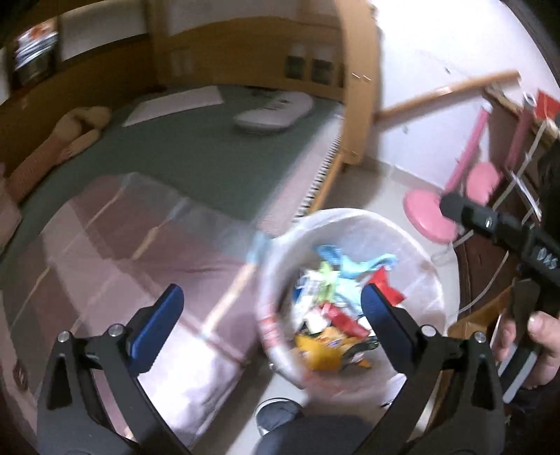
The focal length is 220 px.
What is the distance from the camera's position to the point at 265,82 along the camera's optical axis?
1.011 m

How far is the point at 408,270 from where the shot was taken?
302 mm

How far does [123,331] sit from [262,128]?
0.637 m

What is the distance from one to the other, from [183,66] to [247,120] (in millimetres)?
1073

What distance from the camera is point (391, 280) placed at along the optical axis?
0.331m

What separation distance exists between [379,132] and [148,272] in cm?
119.2

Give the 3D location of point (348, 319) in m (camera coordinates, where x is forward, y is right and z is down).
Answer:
(0.302, 0.121, 0.148)

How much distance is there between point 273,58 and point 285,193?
0.926 m

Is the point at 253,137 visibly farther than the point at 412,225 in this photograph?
No

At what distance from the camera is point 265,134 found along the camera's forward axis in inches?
25.42

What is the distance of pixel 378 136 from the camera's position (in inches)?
39.53

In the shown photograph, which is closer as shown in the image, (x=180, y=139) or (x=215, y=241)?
(x=215, y=241)

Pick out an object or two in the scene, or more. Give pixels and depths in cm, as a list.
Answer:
- plastic liner [413,242]: 29.6 cm
- blue cloth [354,270]: 35.4 cm
- red wrapper [385,284]: 31.7 cm
- pink striped blanket [105,245]: 34.8 cm

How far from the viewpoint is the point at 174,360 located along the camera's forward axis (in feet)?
0.765

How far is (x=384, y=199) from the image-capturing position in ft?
3.280

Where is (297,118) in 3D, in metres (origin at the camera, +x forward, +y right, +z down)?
(0.710, 0.093, -0.392)

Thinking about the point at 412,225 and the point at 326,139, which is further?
the point at 412,225

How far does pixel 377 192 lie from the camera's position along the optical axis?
3.400 ft
